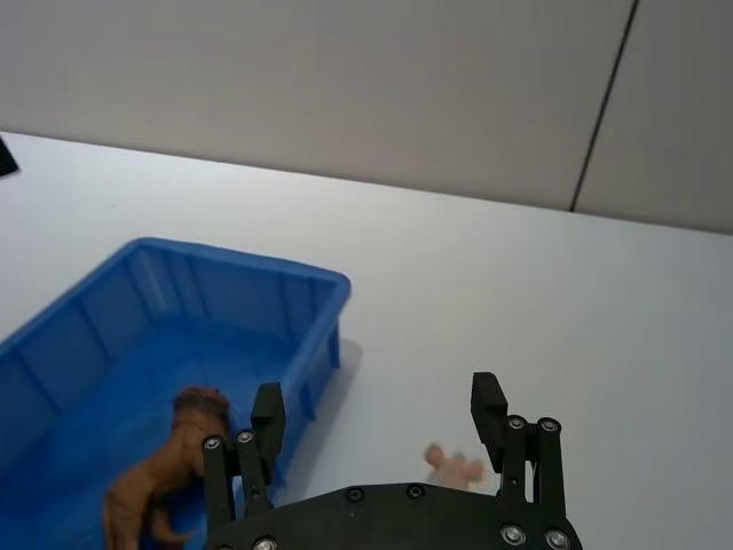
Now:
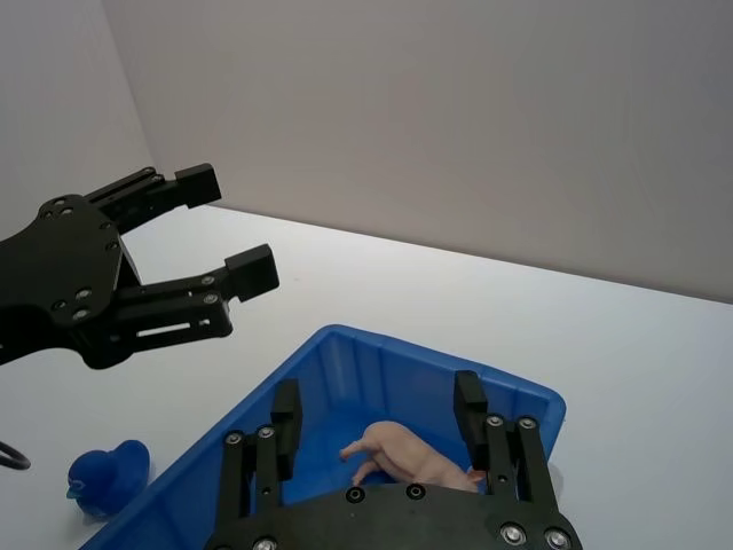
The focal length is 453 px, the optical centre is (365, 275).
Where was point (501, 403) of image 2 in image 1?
[302, 292]
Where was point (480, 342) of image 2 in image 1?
[302, 249]
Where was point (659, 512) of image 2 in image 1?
[434, 365]
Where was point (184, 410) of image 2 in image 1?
out of view
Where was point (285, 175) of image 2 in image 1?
[95, 93]
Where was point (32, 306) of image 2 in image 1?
out of view
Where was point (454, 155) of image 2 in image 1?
[272, 69]
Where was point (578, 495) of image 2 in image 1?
[375, 363]
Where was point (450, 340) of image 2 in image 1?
[275, 251]
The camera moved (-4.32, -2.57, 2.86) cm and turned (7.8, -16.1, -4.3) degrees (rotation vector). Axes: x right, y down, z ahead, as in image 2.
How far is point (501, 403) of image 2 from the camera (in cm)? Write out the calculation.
In image 1: (302, 292)
Lens distortion: small
Without the rotation = (302, 292) rotated by (-7.8, 16.1, 4.3) degrees = (427, 355)
Shift in x = 427 - 501 = -74 px
Pixels from centre = 427 - 365 = 62 px
Depth = (focal length * move right - pixels from centre * move ahead) / shift = (453 * (-4.32) - 62 * 2.86) / (-74) = (-1956.96 - 177.32) / (-74) = -2134.28 / (-74) = 28.8 cm
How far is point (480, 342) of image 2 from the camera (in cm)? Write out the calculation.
In image 1: (302, 249)
Lens distortion: small
Without the rotation = (302, 249) rotated by (-7.8, 16.1, 4.3) degrees = (430, 311)
Shift in x = 430 - 480 = -50 px
Pixels from centre = 430 - 365 = 65 px
Depth = (focal length * move right - pixels from centre * move ahead) / shift = (453 * (-4.32) - 65 * 2.86) / (-50) = (-1956.96 - 185.9) / (-50) = -2142.86 / (-50) = 42.9 cm
